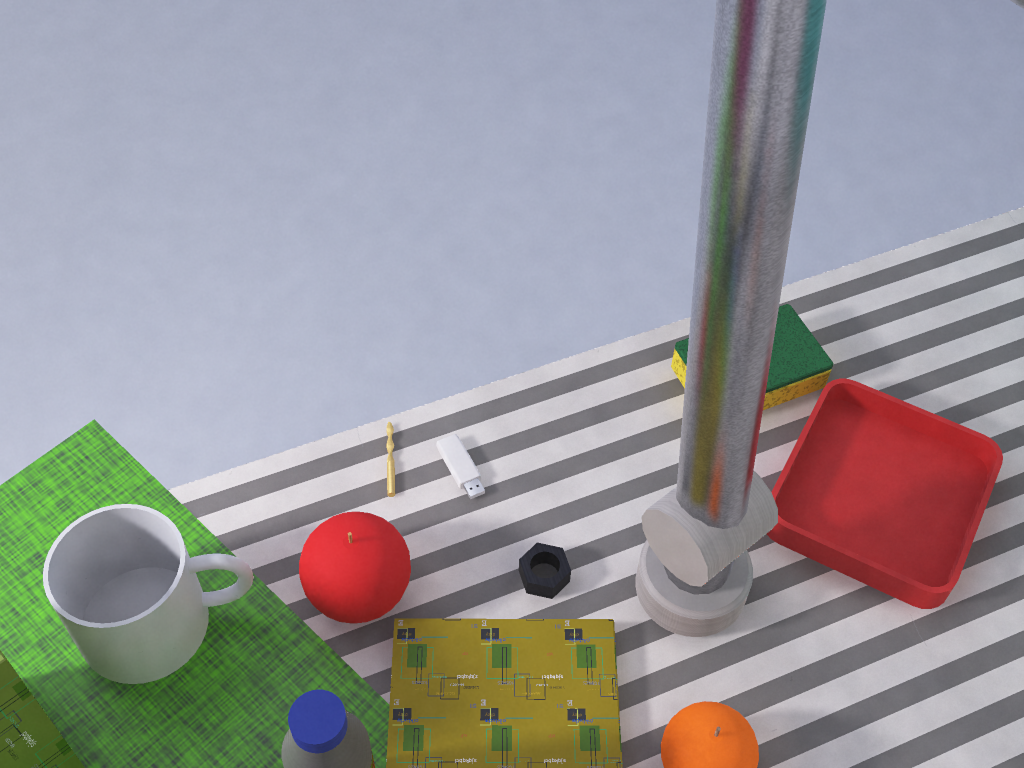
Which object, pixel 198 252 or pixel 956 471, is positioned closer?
pixel 956 471

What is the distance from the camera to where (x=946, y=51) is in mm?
2701

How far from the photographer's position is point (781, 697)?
32.89 inches

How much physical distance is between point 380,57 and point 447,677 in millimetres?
2044

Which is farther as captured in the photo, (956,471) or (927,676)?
(956,471)

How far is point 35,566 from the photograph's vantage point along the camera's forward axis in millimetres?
883

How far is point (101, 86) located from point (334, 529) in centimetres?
202.8

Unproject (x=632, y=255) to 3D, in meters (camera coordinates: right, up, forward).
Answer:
(0.223, 0.238, 2.332)

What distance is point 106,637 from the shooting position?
775 millimetres

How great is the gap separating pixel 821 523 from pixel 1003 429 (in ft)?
0.580

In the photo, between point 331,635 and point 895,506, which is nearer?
point 331,635

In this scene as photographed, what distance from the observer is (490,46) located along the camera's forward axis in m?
2.683

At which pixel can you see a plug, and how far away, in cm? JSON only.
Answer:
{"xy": [461, 465], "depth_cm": 92.9}

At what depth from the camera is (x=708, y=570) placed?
774 millimetres

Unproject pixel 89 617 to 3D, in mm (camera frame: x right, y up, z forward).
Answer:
(-287, -159, 856)

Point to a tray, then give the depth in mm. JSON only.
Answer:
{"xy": [885, 492], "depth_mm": 929}

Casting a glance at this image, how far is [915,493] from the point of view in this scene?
3.047 feet

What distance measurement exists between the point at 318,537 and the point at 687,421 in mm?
265

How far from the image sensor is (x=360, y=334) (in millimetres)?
2209
